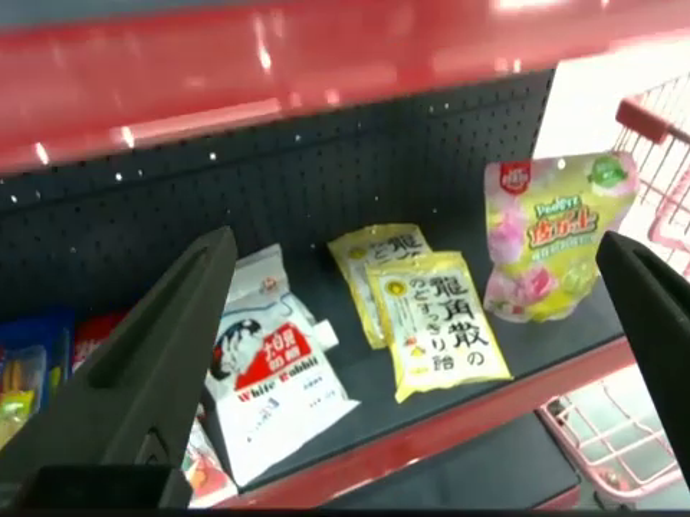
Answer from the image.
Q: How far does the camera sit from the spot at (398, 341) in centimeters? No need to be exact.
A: 53
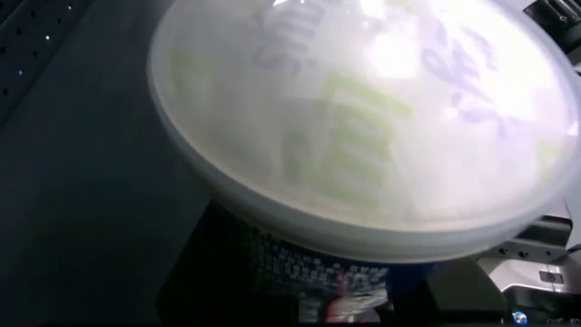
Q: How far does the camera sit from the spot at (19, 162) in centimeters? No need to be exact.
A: 25
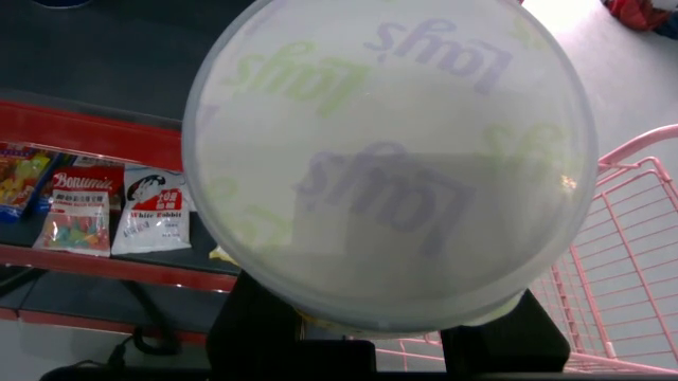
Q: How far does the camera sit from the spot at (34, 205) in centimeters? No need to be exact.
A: 65
